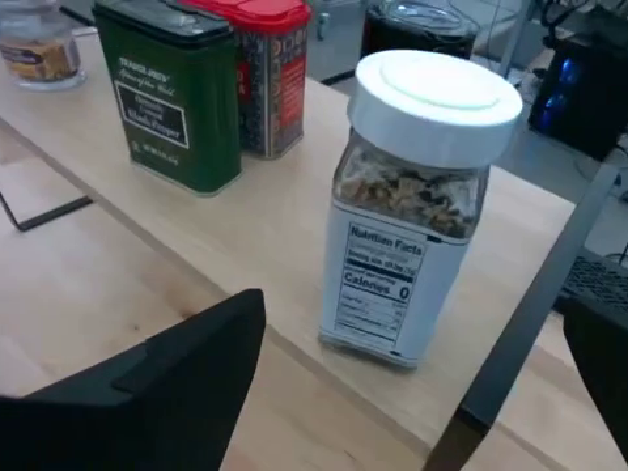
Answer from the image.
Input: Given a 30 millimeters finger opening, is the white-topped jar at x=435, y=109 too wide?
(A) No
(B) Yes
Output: B
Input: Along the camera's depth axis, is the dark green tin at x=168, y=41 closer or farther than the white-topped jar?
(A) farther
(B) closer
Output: A
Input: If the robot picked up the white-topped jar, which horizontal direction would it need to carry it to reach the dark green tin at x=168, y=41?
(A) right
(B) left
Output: B
